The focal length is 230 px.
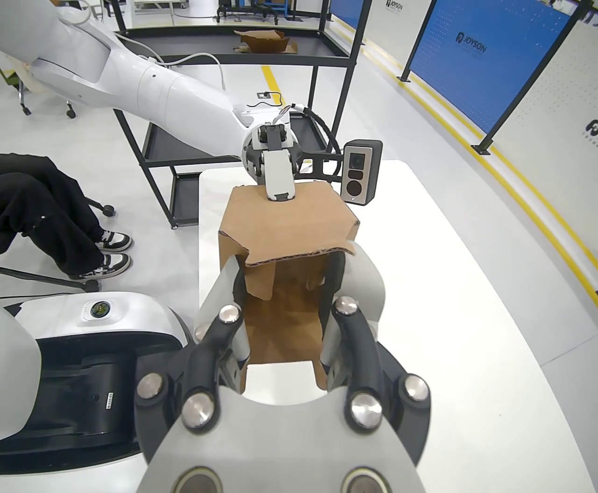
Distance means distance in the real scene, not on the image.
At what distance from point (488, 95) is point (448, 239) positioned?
2027 mm

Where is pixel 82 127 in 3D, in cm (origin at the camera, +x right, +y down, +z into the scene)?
(-143.9, -80.2, 146.3)

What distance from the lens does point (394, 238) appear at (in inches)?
20.06

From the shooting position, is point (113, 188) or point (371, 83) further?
point (371, 83)

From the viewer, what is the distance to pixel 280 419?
56 millimetres

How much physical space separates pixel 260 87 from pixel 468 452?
2511mm

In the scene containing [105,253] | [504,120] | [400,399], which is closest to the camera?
[400,399]

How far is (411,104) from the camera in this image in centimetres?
221.6

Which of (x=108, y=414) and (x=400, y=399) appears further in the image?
(x=108, y=414)

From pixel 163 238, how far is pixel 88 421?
72.4cm

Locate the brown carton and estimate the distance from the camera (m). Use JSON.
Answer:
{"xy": [284, 223], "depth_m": 0.142}

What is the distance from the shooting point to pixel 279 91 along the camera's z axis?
2.01 meters

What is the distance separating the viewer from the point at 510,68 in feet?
4.79

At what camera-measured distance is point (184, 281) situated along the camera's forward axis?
3.135 ft

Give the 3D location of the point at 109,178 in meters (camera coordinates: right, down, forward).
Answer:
(-1.026, -0.364, 1.231)

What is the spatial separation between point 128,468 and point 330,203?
66.2 centimetres

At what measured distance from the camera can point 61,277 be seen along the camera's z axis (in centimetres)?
88.8

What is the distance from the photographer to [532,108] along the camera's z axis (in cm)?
141.6
